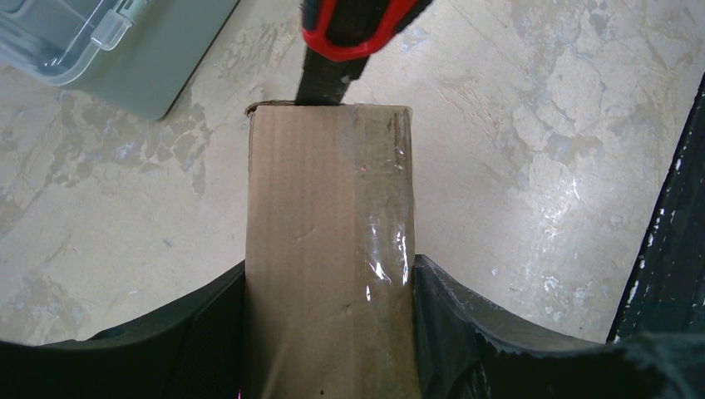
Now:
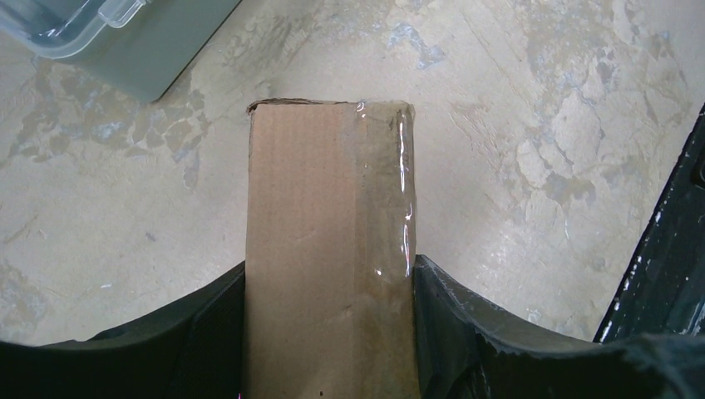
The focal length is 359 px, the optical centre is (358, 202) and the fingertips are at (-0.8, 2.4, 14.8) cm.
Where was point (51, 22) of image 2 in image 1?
[54, 53]
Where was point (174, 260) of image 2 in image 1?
[190, 262]
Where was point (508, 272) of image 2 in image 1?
[517, 240]
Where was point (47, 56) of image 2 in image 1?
[54, 84]
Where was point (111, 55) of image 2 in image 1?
[111, 77]
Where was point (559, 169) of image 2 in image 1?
[561, 128]
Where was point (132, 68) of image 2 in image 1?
[133, 88]
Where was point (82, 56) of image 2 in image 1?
[84, 81]
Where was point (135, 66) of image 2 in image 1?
[136, 87]
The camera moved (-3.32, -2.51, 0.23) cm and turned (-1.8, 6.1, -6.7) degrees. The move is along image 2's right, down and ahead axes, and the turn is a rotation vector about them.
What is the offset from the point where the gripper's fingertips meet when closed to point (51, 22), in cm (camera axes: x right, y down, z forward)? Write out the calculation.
Match in image 1: (54, 53)
Lens distortion: small
With the camera's turn undone = (54, 53) rotated by (1.8, -6.1, 6.7) degrees = (-1, -18)
Disparity in x = -1 − 51 = -52 px
Pixels from centre = -1 − 358 = -359 px
Depth = (focal length × move right − pixels from centre × move ahead) ÷ disparity = (359 × (-3.32) − (-359) × 0.23) ÷ (-52) = (-1191.88 − (-82.57)) ÷ (-52) = -1109.31 ÷ (-52) = 21.3 cm
Right of the camera ≈ -18.4 cm
Down from the camera ≈ -10.9 cm
Offset = (right, down, depth) − fingertips = (-18.4, -10.9, 21.3) − (-0.8, 2.4, 14.8) = (-17.6, -13.3, 6.5) cm
If I closed now, would that point be between the fingertips? no
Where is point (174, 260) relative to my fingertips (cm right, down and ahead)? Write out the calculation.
Match in image 1: (190, 262)
Lens distortion: small
With the camera's turn undone = (190, 262) rotated by (1.8, -6.1, 6.7) degrees = (136, 230)
Disparity in x = 136 − 174 = -38 px
Pixels from centre = 136 − 358 = -222 px
Depth = (focal length × move right − pixels from centre × move ahead) ÷ disparity = (359 × (-3.32) − (-222) × 0.23) ÷ (-38) = (-1191.88 − (-51.06)) ÷ (-38) = -1140.82 ÷ (-38) = 30.0 cm
Right of the camera = (x − centre x) × depth ÷ focal length = (174 − 358) × 30.0 ÷ 359 = -15.4 cm
Down from the camera = (y − centre y) × depth ÷ focal length = (260 − 202) × 30.0 ÷ 359 = 4.8 cm
Offset = (right, down, depth) − fingertips = (-15.4, 4.8, 30.0) − (-0.8, 2.4, 14.8) = (-14.6, 2.4, 15.2) cm
If I closed now, would that point be between the fingertips? no
